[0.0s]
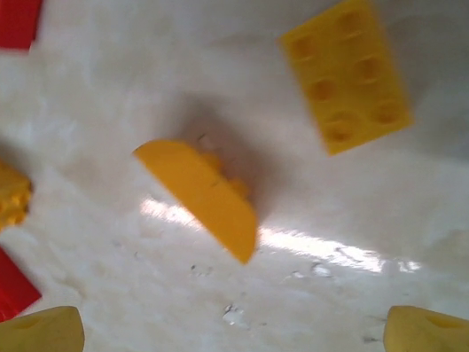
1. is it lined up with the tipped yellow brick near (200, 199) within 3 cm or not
Yep
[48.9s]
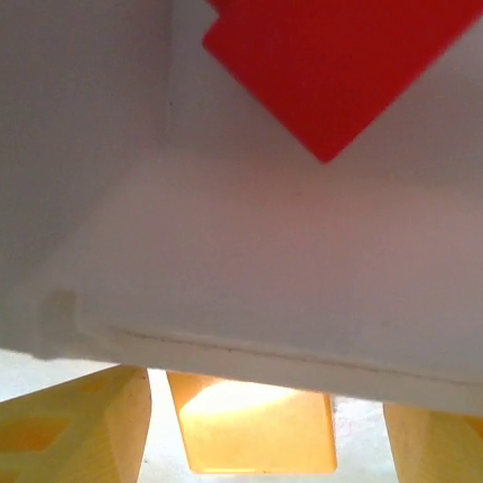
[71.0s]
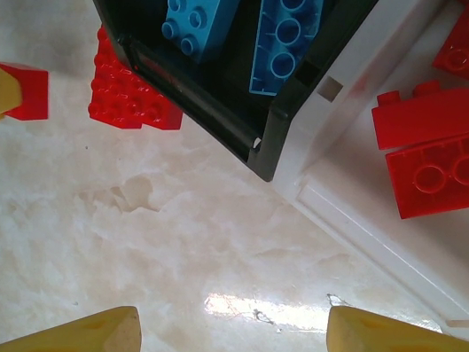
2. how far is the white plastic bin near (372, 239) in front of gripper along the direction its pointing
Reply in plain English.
The fingertips would come level with the white plastic bin near (372, 239) after a forward move of 6.3 cm.
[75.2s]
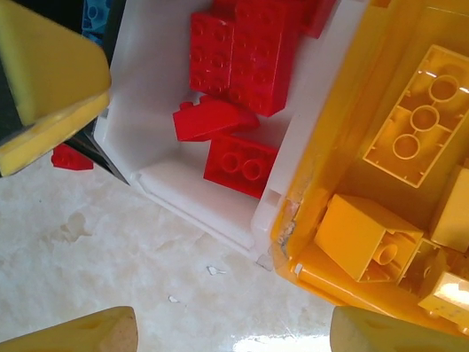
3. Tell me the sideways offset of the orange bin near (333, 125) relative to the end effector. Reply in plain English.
Measured sideways from the fingers, the position of the orange bin near (333, 125) is 4.2 cm right.
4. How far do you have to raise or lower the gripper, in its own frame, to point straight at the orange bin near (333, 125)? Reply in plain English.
Seen from the wrist camera, the orange bin near (333, 125) sits off the gripper axis vertically, at 3.5 cm up.
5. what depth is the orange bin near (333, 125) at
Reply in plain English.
From where the picture was taken, the orange bin near (333, 125) is about 14.3 cm away.
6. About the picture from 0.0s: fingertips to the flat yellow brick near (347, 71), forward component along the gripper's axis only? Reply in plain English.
Ignoring sideways offset, the flat yellow brick near (347, 71) is ahead of the fingertips along the gripper's axis by 5.6 cm.
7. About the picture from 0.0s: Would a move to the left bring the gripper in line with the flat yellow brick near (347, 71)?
Nope
